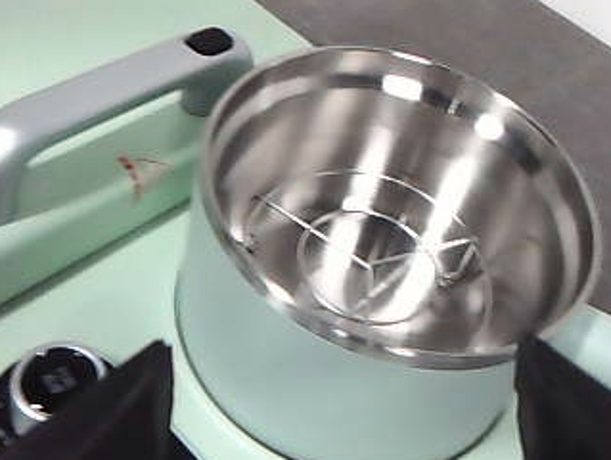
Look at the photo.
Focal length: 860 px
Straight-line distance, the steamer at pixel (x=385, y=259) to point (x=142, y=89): 126 millimeters.
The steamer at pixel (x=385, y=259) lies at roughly 378 millimeters from the camera.
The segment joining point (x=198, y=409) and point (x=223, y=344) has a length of 37 millimeters.
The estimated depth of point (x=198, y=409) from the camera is 344 millimeters.
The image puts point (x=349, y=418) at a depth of 308 millimeters.
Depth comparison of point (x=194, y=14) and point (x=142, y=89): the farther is point (x=194, y=14).
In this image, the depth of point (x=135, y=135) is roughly 371 millimeters.
